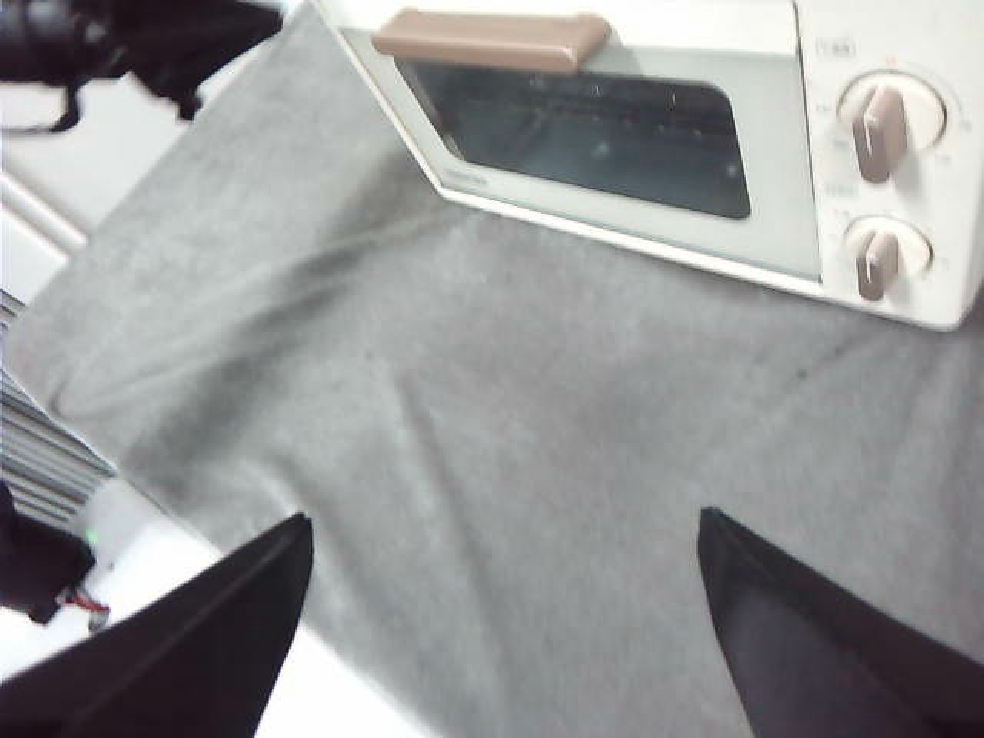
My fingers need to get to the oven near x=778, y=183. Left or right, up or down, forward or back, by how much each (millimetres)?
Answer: 126 mm right, then 35 mm up, then 224 mm forward.
